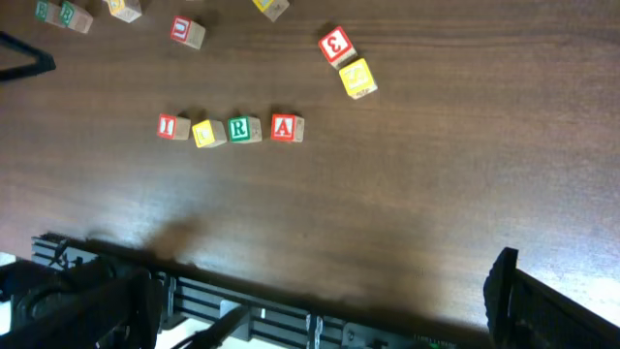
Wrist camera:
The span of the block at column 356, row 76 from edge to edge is 0.030 metres.
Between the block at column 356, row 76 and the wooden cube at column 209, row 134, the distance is 0.203 metres.
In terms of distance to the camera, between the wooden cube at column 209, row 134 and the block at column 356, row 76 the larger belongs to the wooden cube.
